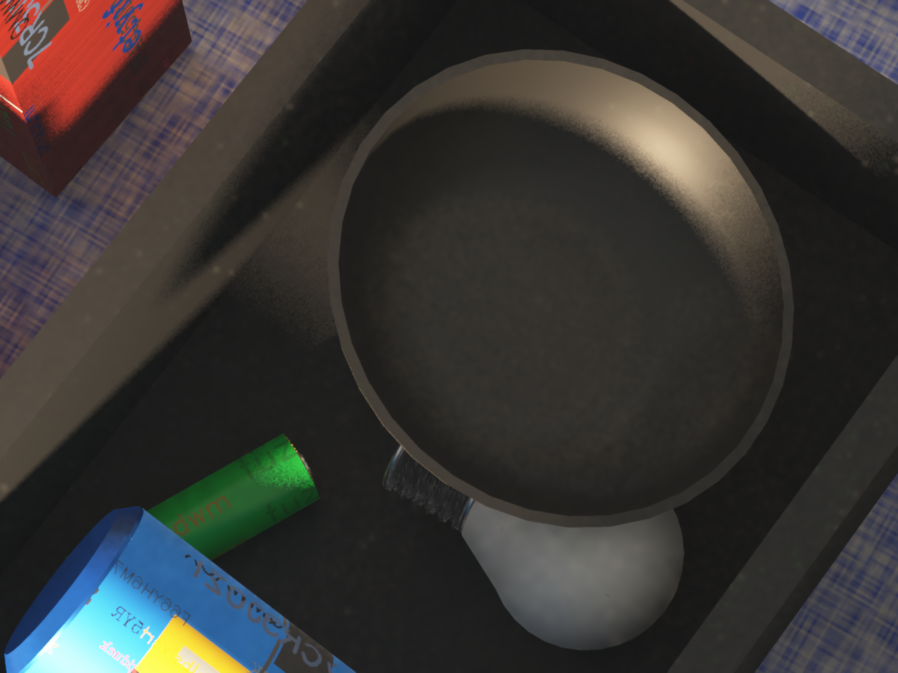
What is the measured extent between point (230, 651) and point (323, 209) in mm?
191

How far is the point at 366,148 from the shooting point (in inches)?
32.48

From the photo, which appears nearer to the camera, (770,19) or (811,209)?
(770,19)

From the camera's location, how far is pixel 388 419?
80.7 cm

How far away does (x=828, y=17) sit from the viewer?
943 mm

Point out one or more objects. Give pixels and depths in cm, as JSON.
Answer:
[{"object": "bowl", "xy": [560, 289], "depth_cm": 86.7}]

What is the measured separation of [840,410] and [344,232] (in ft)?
0.543

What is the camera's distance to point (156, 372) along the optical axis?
90.5cm

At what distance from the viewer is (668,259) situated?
2.866ft

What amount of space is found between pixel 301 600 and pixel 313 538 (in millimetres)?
18

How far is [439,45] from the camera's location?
0.939m

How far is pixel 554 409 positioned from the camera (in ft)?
2.811

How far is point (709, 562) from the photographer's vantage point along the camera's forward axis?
2.919 feet

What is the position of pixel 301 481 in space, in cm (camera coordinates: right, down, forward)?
(-4.1, 4.0, 87.9)

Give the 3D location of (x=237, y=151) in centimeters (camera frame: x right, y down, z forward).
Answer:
(-5.7, -5.0, 85.2)

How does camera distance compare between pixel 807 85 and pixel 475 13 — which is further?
pixel 475 13

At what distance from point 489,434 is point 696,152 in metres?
0.096
